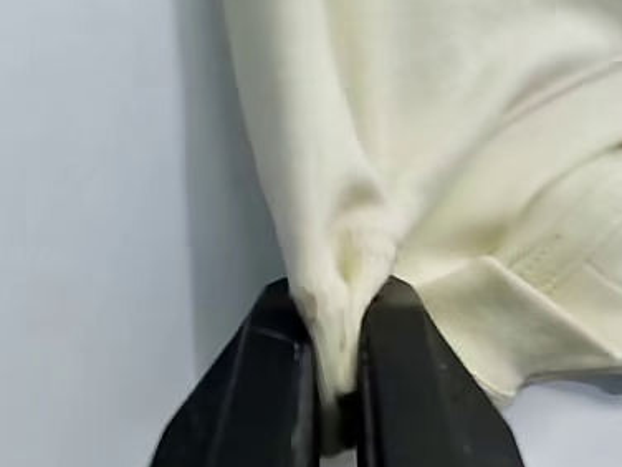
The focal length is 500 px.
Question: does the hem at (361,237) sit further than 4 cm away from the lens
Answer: yes

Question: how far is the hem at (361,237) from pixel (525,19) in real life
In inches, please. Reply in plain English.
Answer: The direct distance between pixel (525,19) and the hem at (361,237) works out to 2.5 in.

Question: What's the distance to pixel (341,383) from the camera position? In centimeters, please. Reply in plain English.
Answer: Along the camera's viewing axis, pixel (341,383) is 7.1 cm out.

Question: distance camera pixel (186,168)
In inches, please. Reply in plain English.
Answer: Seen from the camera, pixel (186,168) lies at a depth of 3.8 in.

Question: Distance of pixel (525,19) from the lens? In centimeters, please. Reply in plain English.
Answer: From where the picture was taken, pixel (525,19) is about 10.5 cm away.

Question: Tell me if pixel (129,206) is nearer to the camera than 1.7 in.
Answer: no

